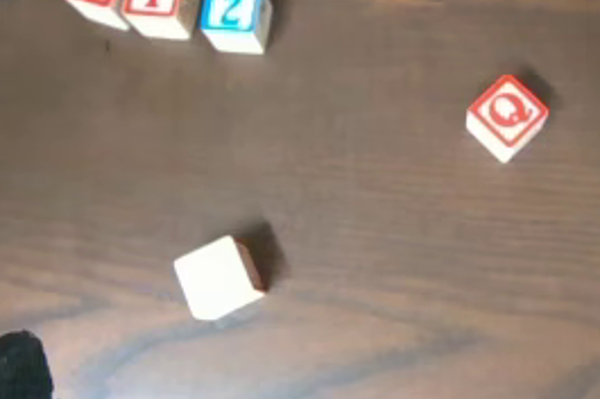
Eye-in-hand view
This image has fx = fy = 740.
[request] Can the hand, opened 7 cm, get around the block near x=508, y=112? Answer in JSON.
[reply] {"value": true}
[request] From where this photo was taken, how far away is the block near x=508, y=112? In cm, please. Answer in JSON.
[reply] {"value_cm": 37.3}
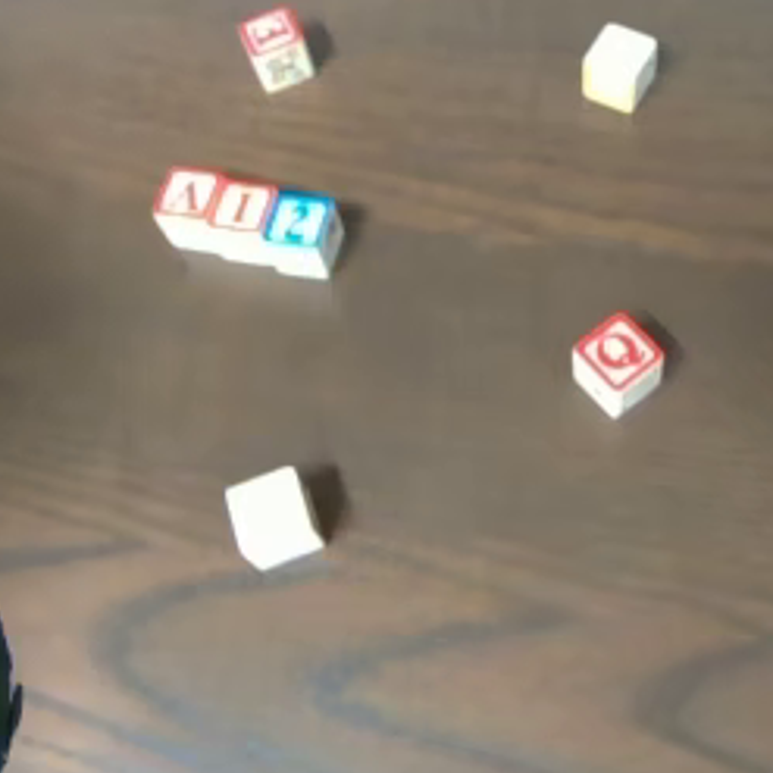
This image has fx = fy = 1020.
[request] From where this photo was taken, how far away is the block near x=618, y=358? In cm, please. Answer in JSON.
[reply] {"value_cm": 45.5}
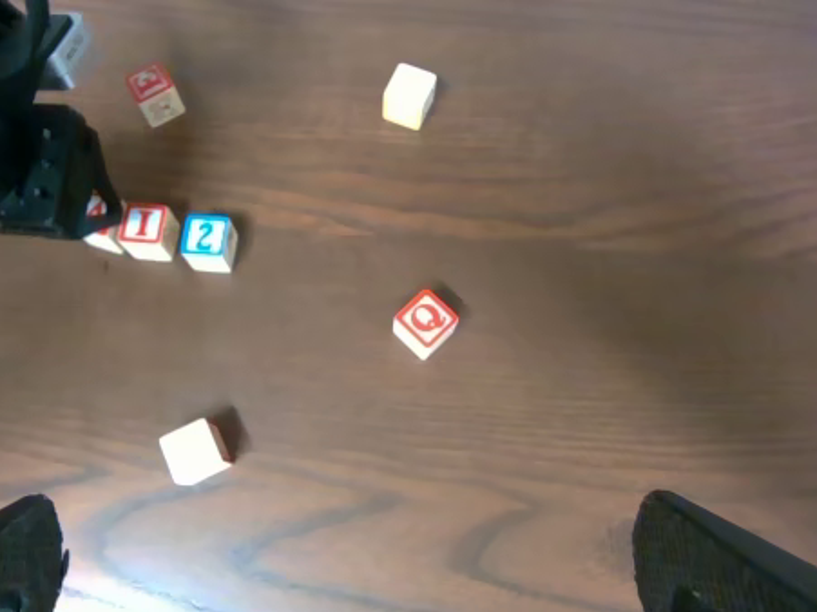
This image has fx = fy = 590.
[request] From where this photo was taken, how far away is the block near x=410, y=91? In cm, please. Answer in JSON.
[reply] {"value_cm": 42.1}
